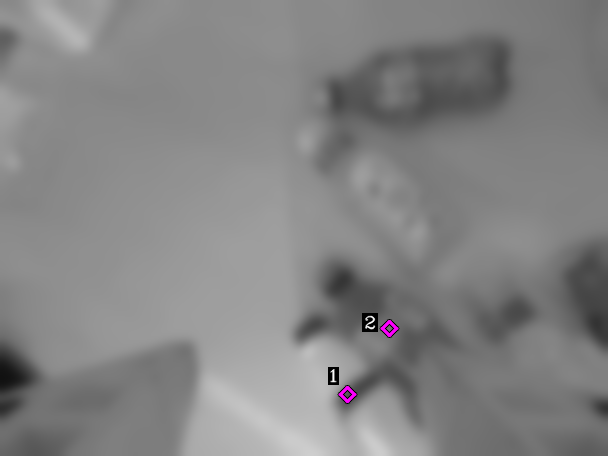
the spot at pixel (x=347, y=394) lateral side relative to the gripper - Right.
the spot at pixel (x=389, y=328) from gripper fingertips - 6.9 in.
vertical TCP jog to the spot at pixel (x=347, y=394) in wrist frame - 6.1 in down.
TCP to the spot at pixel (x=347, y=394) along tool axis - 4.6 in.
